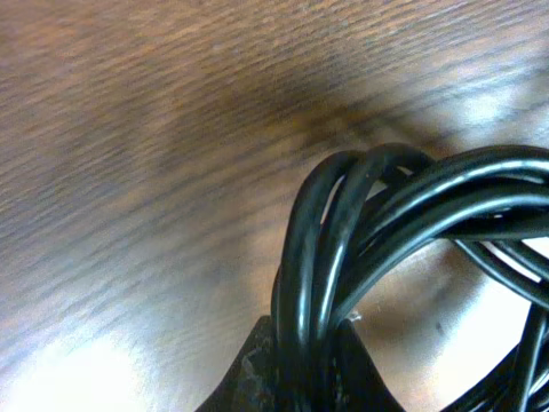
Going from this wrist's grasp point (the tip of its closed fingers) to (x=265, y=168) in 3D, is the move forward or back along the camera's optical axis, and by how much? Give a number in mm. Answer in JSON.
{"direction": "forward", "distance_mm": 21}

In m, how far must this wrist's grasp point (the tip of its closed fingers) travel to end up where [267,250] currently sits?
0.037

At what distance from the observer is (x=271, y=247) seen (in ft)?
0.406

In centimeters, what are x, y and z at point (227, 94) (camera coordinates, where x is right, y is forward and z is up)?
(-1.3, 10.8, 3.2)

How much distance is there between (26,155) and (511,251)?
0.135 metres

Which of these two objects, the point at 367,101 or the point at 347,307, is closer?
the point at 347,307

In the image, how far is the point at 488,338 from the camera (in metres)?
0.145

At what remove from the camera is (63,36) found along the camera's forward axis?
0.100 m

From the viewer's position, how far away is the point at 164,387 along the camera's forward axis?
13.7 cm

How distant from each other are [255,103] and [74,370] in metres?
0.107

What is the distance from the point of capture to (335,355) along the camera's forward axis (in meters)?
0.076

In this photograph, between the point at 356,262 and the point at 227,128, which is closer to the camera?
the point at 356,262

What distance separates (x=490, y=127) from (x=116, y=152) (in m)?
0.118

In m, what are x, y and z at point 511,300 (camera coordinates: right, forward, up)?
(0.096, 0.141, -0.038)

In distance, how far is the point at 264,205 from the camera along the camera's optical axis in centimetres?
11.9

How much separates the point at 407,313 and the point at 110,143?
4.59 inches

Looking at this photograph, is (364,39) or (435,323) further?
(435,323)

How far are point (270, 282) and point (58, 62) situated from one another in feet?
0.287

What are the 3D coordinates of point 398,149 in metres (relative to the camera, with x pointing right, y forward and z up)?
(0.031, 0.090, 0.014)

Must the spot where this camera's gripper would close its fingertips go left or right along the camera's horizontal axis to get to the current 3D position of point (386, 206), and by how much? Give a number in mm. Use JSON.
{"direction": "right", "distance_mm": 17}

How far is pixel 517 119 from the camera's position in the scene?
0.385 ft

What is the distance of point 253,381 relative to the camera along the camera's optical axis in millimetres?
63

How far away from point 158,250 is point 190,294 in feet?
0.061

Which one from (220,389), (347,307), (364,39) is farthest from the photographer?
(364,39)

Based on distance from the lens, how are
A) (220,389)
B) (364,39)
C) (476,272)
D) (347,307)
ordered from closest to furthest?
1. (220,389)
2. (347,307)
3. (364,39)
4. (476,272)

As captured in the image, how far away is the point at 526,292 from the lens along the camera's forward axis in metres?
0.099

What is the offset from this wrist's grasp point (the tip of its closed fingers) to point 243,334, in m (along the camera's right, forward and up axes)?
(-0.020, 0.038, -0.012)
